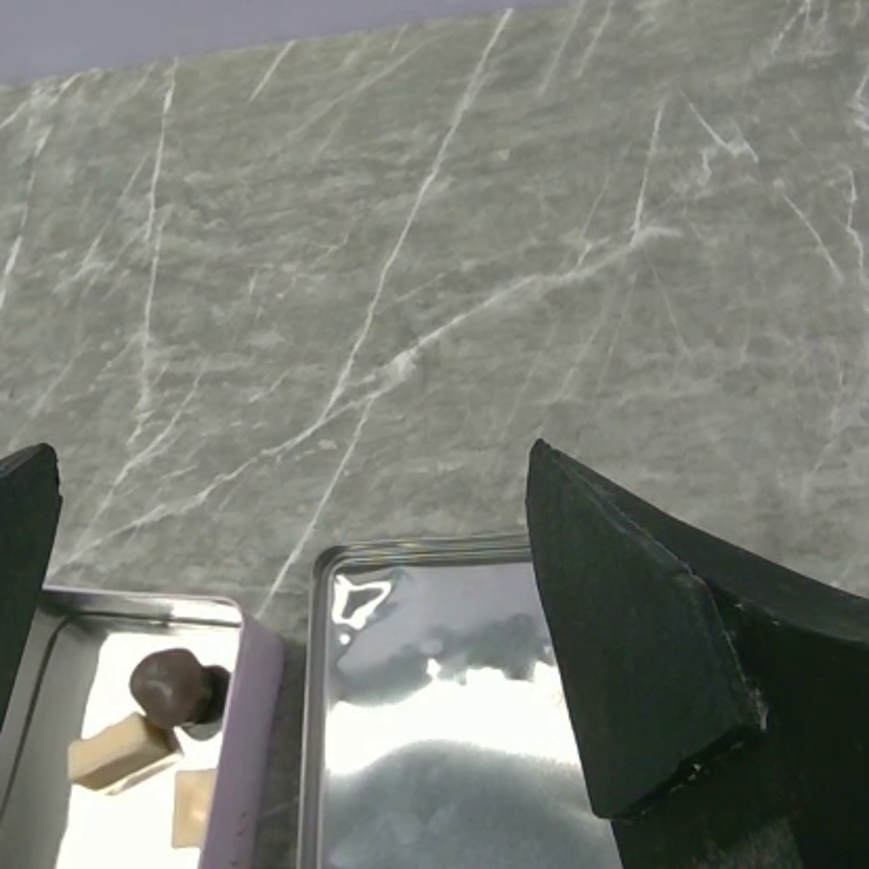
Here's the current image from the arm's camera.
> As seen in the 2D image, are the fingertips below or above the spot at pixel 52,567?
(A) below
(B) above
(B)
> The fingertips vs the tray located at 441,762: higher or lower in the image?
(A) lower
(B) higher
(B)
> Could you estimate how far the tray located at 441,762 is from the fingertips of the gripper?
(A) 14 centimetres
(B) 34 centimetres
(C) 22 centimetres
(C)
